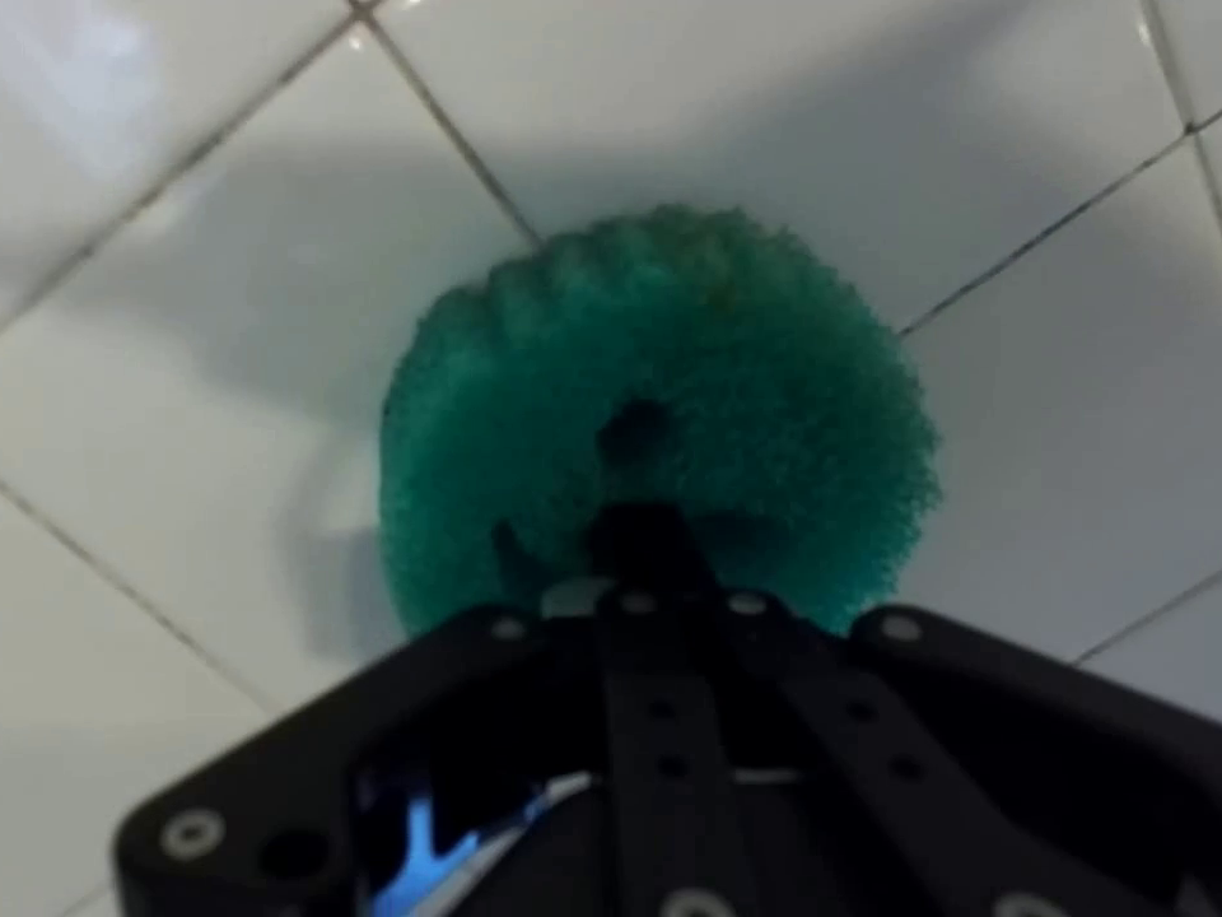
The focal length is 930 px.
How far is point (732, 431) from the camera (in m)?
0.15
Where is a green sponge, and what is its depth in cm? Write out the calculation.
Position in the image: (666, 364)
Edge pixels: (383, 421), (926, 417)
Span in pixels = √((926 − 383)² + (421 − 417)²) = 543 px
Real span ≈ 9.2 cm
Distance from the camera = focal length × real span / span in pixels = 930 × 9.2 / 543 = 15.8 cm
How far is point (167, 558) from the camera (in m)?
0.19
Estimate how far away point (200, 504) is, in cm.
18.7
